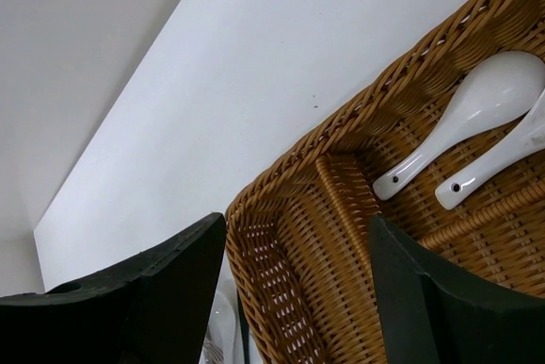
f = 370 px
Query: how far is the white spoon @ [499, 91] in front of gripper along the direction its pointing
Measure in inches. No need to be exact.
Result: approx. 4 inches
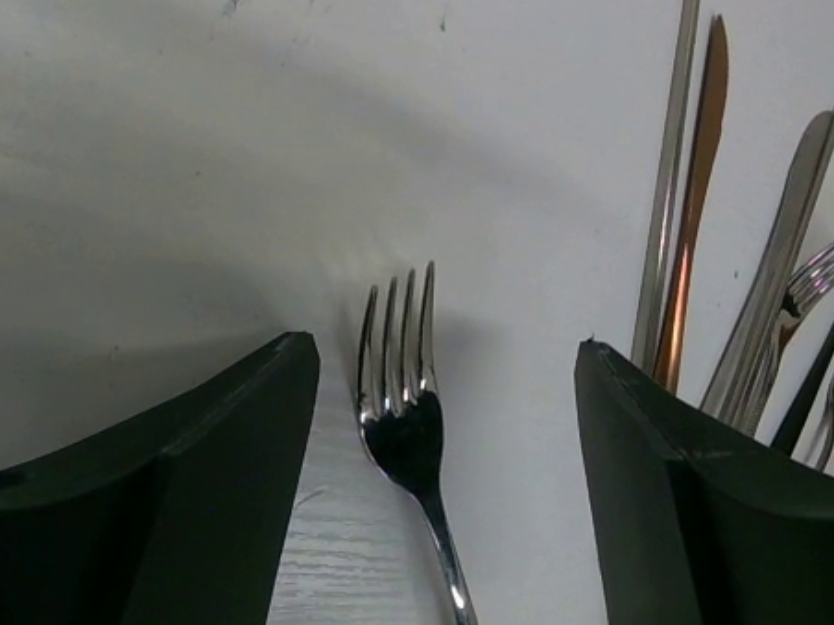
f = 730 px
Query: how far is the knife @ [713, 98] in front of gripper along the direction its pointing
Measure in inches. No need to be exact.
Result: approx. 5 inches
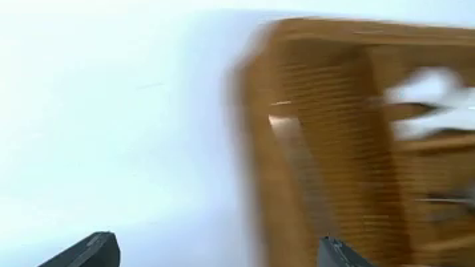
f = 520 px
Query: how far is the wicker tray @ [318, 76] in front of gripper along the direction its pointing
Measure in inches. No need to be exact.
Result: approx. 11 inches
